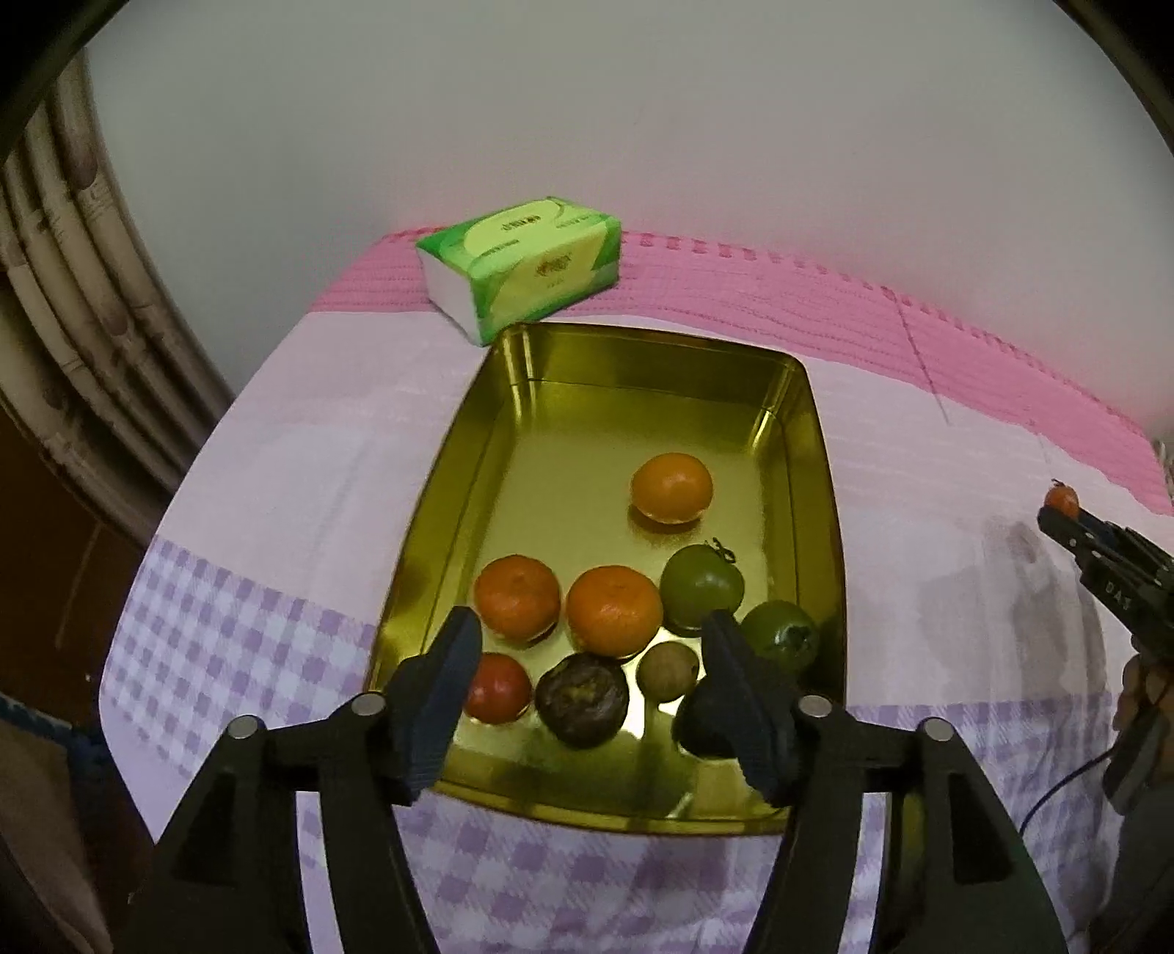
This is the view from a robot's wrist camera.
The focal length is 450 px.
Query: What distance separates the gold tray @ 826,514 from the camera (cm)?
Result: 17.9
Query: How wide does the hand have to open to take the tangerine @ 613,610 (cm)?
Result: 3.8
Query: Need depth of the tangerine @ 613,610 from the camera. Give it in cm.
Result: 17.2
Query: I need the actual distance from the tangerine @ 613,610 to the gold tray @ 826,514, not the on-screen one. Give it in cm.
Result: 10.2
